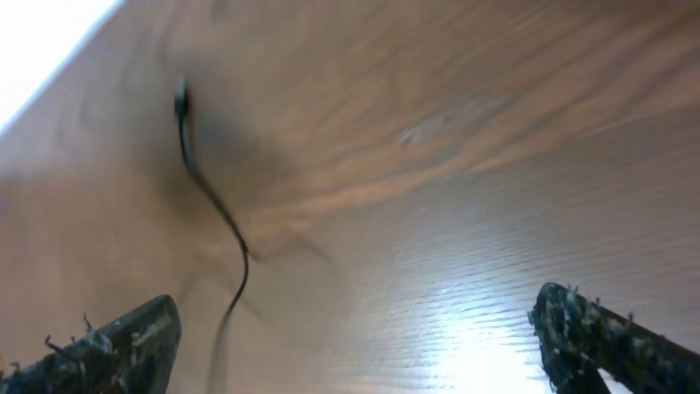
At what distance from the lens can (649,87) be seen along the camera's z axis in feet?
0.696

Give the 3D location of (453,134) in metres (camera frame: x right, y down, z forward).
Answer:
(0.081, -0.047, 0.271)

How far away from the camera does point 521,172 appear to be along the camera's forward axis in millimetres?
251

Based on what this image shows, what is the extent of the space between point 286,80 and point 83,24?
33.8 cm

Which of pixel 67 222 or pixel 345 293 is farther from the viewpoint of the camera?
pixel 67 222

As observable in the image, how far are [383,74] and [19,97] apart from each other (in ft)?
2.087

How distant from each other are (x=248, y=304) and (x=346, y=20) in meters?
0.309

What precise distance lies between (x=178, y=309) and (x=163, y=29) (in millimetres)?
347

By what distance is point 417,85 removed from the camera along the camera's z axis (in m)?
0.279

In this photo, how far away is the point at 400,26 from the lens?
280 mm

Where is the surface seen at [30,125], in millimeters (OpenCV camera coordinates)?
(-538, -119, 598)

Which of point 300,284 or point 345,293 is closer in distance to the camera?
point 345,293

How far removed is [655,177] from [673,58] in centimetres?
7.0

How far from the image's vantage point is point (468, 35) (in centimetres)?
25.7

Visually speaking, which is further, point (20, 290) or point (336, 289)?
point (20, 290)

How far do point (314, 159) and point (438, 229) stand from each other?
0.130m

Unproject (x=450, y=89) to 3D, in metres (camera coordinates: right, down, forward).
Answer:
(0.078, -0.080, 0.268)

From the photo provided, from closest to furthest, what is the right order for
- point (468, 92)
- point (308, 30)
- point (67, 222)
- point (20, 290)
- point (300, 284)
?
point (468, 92) < point (308, 30) < point (300, 284) < point (67, 222) < point (20, 290)

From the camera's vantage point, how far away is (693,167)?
0.207 metres

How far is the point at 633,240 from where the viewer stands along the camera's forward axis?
0.736 ft

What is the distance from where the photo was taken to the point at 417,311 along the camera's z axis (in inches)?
11.89

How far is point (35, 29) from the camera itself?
44.8 centimetres

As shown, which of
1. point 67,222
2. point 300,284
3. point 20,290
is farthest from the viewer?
point 20,290
